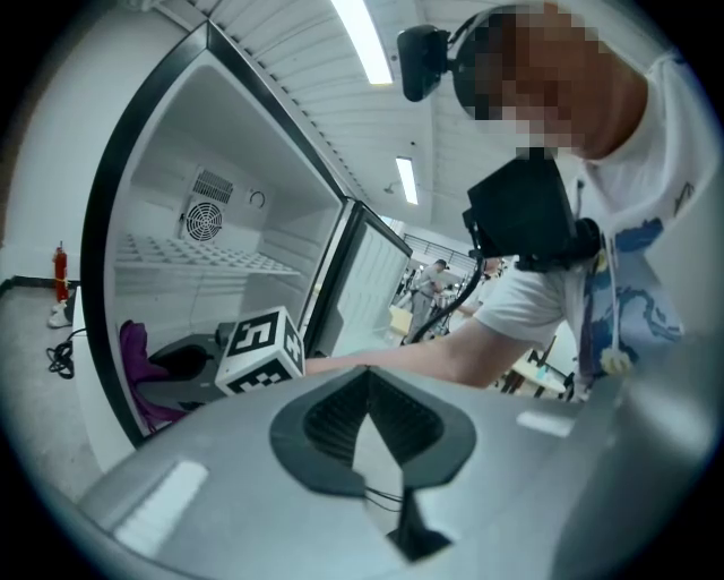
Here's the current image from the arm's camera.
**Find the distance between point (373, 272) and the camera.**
roughly 0.51 metres

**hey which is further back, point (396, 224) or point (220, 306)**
point (396, 224)

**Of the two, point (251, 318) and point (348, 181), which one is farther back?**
point (348, 181)

